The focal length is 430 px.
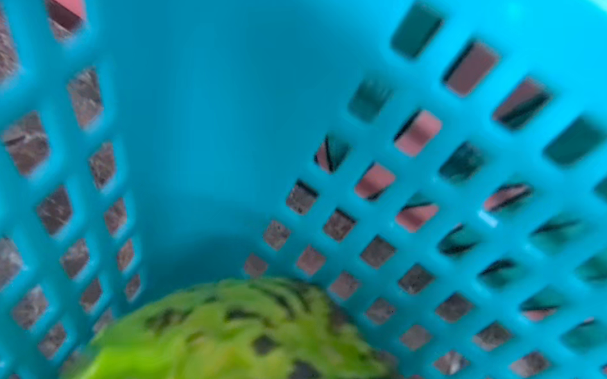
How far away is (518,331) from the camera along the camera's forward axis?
0.092 metres

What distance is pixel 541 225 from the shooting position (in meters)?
0.080

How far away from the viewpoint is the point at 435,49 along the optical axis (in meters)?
0.065

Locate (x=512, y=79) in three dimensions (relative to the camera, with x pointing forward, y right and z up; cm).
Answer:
(6.5, 2.9, 1.4)

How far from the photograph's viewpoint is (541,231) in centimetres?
8.3

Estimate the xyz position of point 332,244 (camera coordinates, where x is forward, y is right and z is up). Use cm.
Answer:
(9.7, 0.6, -1.2)

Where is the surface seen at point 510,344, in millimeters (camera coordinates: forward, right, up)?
(94, 43, -31)

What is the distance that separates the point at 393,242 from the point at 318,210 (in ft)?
0.055

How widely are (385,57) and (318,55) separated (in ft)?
0.034

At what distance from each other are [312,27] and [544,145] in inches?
1.54

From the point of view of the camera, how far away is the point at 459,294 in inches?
3.81

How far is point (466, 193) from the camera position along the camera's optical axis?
7.9cm

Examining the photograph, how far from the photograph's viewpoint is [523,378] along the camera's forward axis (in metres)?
0.099

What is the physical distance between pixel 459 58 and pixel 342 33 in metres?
0.018

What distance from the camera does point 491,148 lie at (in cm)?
7.2

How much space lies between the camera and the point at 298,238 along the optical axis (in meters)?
0.100
